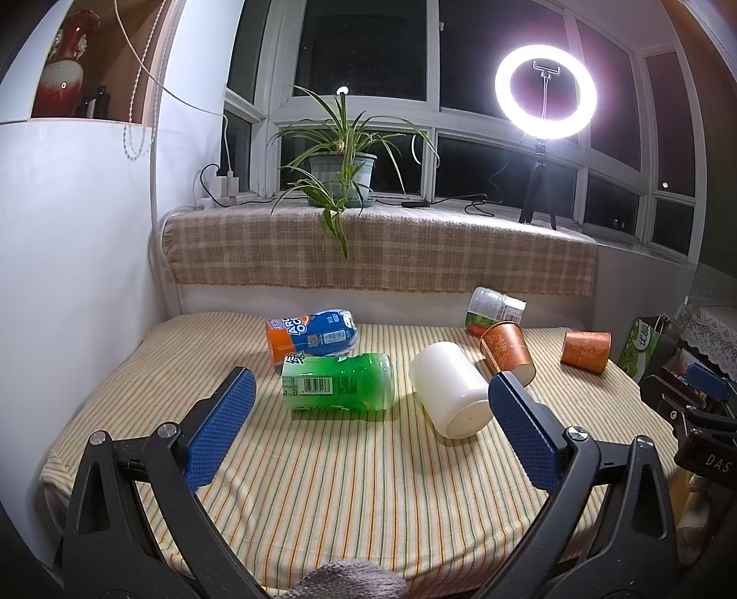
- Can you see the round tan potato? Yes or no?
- No.
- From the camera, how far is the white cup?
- 255 millimetres.
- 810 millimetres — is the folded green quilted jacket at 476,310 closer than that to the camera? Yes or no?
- No folded green quilted jacket in this image.
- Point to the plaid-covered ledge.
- 378,254
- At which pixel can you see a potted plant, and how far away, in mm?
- 341,178, 424 millimetres
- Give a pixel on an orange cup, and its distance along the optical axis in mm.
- 507,353, 344 millimetres
